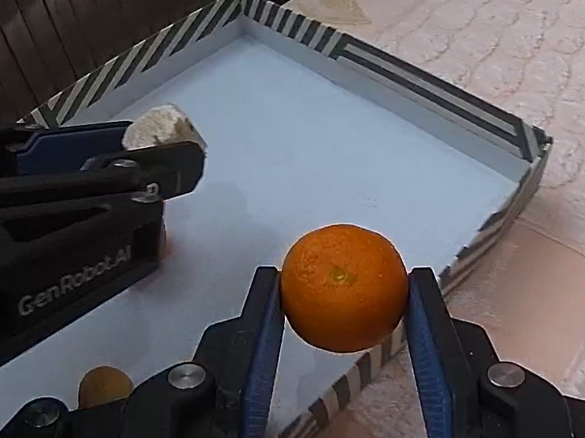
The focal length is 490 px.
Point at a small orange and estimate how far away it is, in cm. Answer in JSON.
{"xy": [341, 285], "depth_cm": 10.8}
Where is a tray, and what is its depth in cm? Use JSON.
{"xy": [320, 128], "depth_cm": 25.9}
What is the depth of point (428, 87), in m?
0.233
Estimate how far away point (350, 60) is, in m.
0.264
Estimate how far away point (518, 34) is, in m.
0.310
